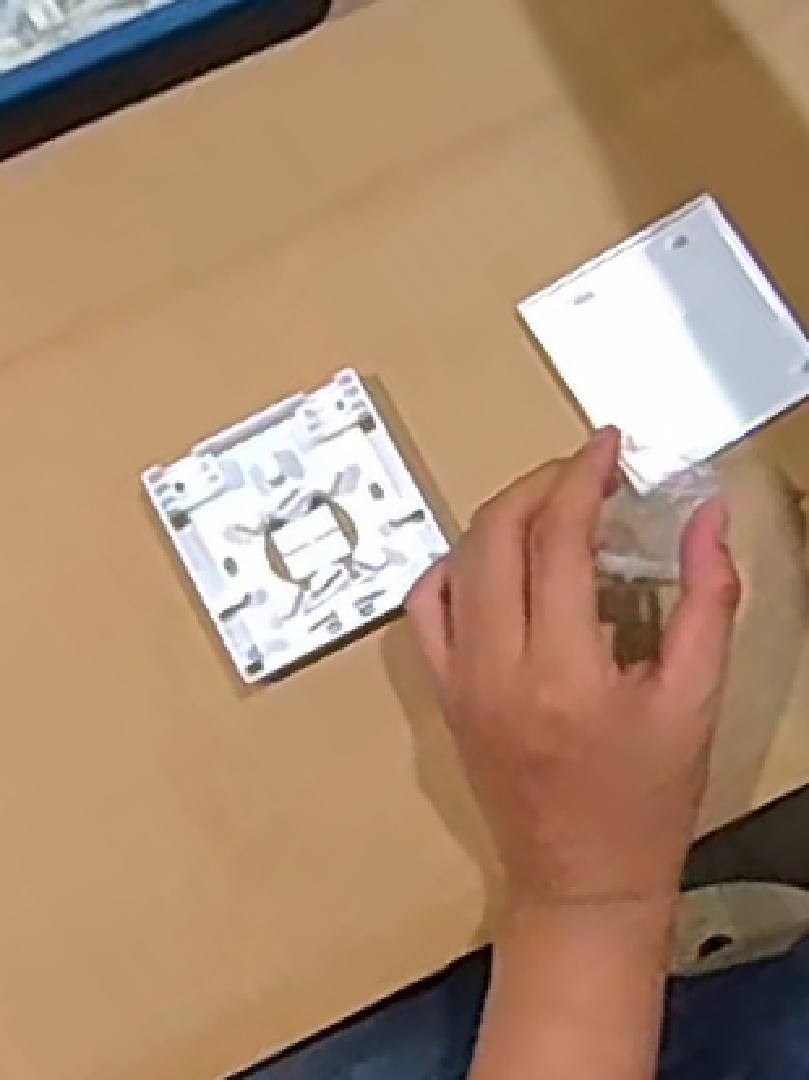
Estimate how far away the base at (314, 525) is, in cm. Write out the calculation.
Endpoints: (192, 585), (414, 469)
True size ≈ 9.1 cm
Size in the image = √((414 - 192)² + (585 - 469)²) = 250 px
Focal length ≈ 1490 px
Depth = focal length · true size / size in the image = 1490 · 9.1 / 250 = 54.2 cm
